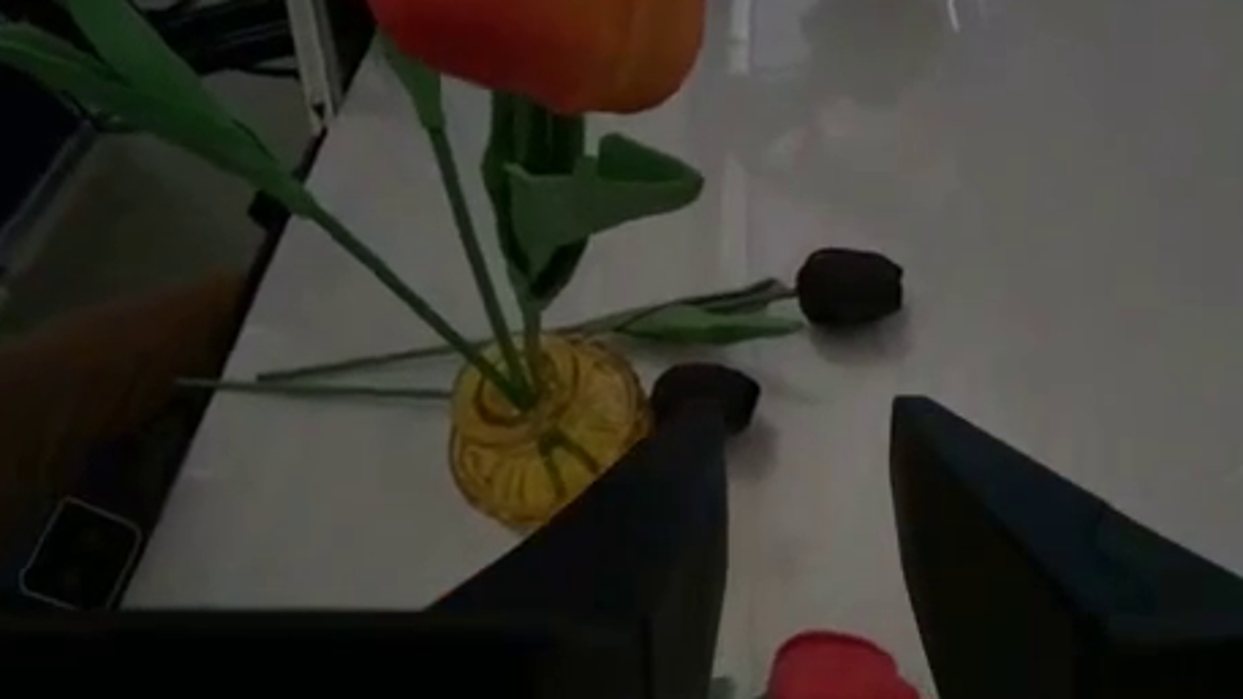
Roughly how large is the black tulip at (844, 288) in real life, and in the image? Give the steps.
Real size ≈ 4.4 cm
Edge pixels: (798, 288), (901, 288)
Size in the image = 901 - 798 = 103 px
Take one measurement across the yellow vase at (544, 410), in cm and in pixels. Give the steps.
Real size ≈ 6.8 cm
Edge pixels: (460, 485), (613, 350)
Size in the image = sqrt((613 - 460)^2 + (485 - 350)^2) = 204 px
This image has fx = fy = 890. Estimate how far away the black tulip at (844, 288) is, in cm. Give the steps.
Distance from the camera = focal length * real size / size in the image = 890 * 4.4 / 103 = 38.0 cm
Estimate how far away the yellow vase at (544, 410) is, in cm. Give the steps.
Distance from the camera = focal length * real size / size in the image = 890 * 6.8 / 204 = 29.7 cm
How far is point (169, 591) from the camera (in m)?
0.395
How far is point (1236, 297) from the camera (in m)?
0.358
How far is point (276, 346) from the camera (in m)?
0.477
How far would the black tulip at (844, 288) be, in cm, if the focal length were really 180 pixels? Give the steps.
Distance from the camera = focal length * real size / size in the image = 180 * 4.4 / 103 = 7.7 cm
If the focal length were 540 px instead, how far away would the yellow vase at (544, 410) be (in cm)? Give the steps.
Distance from the camera = focal length * real size / size in the image = 540 * 6.8 / 204 = 18.0 cm
